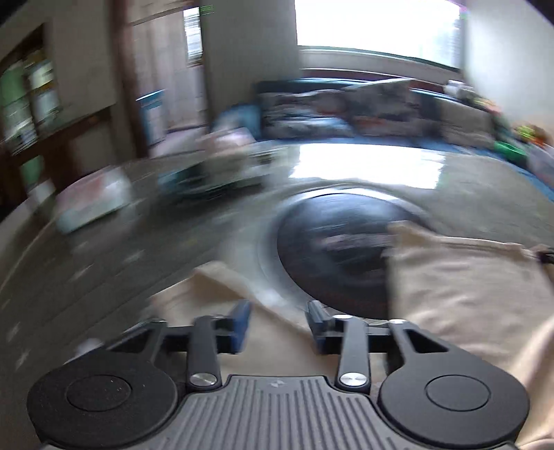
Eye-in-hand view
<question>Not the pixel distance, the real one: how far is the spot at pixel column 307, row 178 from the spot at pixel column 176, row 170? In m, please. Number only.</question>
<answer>0.20</answer>
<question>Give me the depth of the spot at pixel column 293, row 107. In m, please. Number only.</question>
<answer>1.54</answer>
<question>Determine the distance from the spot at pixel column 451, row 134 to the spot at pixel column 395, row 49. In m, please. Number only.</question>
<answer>1.20</answer>
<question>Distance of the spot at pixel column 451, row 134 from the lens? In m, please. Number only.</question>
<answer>1.54</answer>
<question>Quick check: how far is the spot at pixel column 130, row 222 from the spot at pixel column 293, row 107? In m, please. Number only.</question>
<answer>1.54</answer>
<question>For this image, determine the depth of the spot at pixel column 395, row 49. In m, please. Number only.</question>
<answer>1.87</answer>
